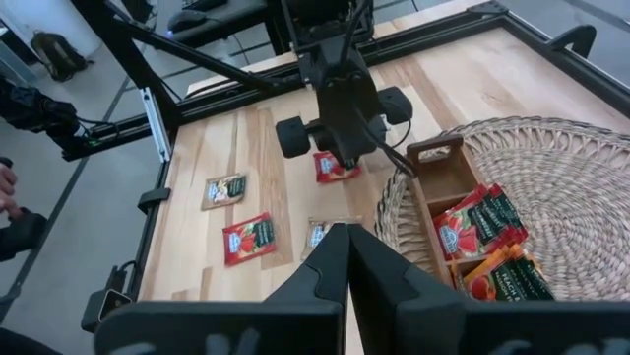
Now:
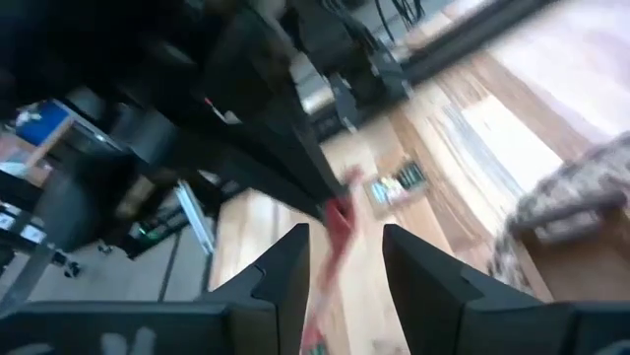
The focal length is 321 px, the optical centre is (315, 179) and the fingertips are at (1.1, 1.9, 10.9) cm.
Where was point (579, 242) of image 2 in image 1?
[437, 163]
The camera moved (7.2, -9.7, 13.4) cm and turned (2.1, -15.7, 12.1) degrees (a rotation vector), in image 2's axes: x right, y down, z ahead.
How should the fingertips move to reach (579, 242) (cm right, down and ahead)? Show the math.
Same point in image 1: (437, 163)
Lens distortion: small
Without the rotation = (437, 163) rotated by (-2.1, 15.7, -12.1) degrees = (545, 134)
Parallax in y = 134 − 242 = -108 px
Pixels from centre = 134 − 179 = -45 px
Depth = (focal length × move down − pixels from centre × move ahead) / parallax = (321 × (-9.7) − (-45) × 13.4) / (-108) = (-3113.7 − (-603)) / (-108) = -2510.7 / (-108) = 23.2 cm
Right of the camera ≈ 19.4 cm
Down from the camera ≈ 4.6 cm
Offset = (right, down, depth) − fingertips = (19.4, 4.6, 23.2) − (1.1, 1.9, 10.9) = (18.3, 2.7, 12.3) cm
Between the fingers? no
